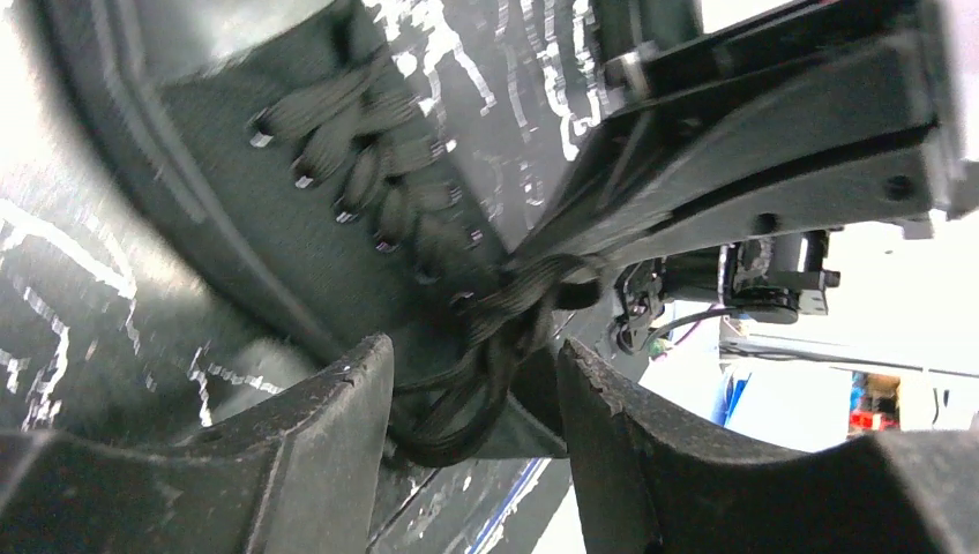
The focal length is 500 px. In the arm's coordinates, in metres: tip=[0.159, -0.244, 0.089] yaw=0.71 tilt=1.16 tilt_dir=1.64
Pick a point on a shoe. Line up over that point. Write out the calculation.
Shoe: pixel (253, 118)
Spot straight below the gripper: (320, 322)
Error right in the picture ≈ -0.049 m
Error up in the picture ≈ 0.062 m
Picture right, in the arm's axes = (cos(yaw), sin(yaw)) = (cos(0.71), sin(0.71)) = (0.758, 0.652)
Picture up, in the arm's axes = (-sin(yaw), cos(yaw)) = (-0.652, 0.758)
Move = error right · picture right + error up · picture up = -0.049 · (0.758, 0.652) + 0.062 · (-0.652, 0.758) = (-0.078, 0.015) m
Target = tip + move = (0.159, -0.244) + (-0.078, 0.015) = (0.081, -0.229) m
Length of the move = √((-0.078)² + 0.015²) = 0.079 m
Lined up to begin with (within 0.02 m)? 0.079 ≥ 0.02, so no
